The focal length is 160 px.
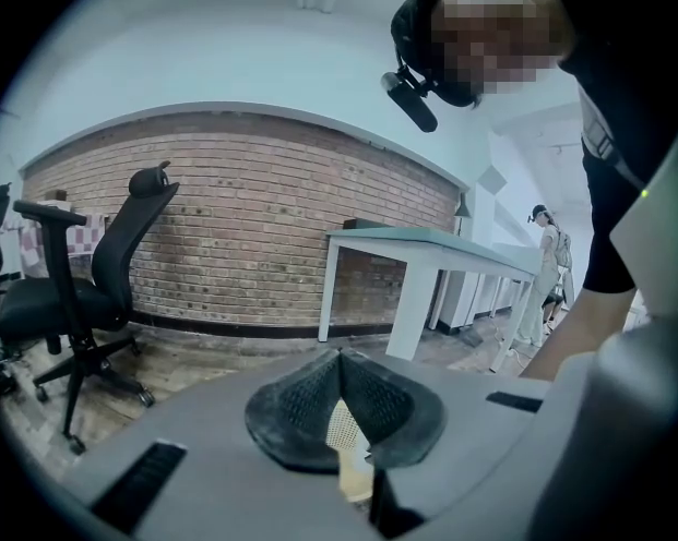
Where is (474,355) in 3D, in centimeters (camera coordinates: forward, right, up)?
(107.6, 113.6, -71.6)

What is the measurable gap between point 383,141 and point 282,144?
2.139ft

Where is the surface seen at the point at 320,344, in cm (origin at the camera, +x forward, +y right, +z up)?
(108.8, -12.8, -51.2)

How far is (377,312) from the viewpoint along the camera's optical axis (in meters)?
1.26

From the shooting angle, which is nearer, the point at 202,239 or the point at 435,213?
the point at 202,239

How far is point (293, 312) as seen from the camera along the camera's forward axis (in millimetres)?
1064

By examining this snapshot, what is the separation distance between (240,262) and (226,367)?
594mm

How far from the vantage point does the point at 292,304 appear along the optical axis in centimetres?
105.2

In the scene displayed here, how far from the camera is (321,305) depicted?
1.12m

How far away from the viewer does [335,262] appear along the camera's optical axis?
1021 millimetres

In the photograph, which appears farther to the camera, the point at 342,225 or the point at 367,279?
the point at 367,279

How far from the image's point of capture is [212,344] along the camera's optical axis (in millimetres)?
828

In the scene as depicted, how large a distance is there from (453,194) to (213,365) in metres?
2.23

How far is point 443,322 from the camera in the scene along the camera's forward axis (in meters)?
1.46

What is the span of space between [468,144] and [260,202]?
6.268 feet

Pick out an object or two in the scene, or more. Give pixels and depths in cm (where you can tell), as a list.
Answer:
- brick wall (260, 231): 90.1 cm
- black office chair (90, 285)

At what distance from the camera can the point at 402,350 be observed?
36.1 cm

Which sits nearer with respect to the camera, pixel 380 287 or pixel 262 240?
pixel 262 240
